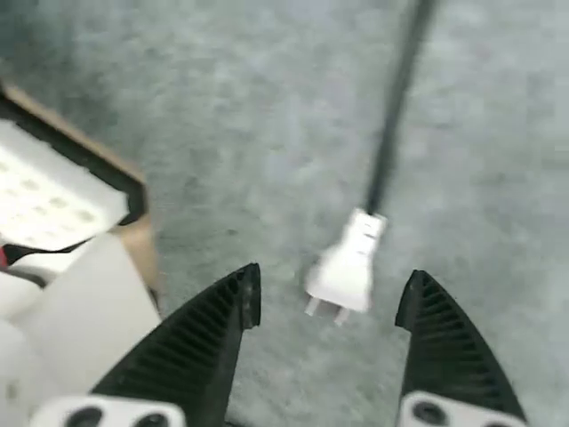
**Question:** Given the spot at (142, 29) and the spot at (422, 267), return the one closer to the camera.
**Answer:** the spot at (142, 29)

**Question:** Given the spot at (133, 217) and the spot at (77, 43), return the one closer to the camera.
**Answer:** the spot at (77, 43)

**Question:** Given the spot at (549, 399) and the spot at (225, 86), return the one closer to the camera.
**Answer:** the spot at (225, 86)

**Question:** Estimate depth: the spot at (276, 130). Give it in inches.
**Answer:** 5.4 inches

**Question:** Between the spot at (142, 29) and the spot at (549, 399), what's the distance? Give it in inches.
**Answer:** 8.7 inches

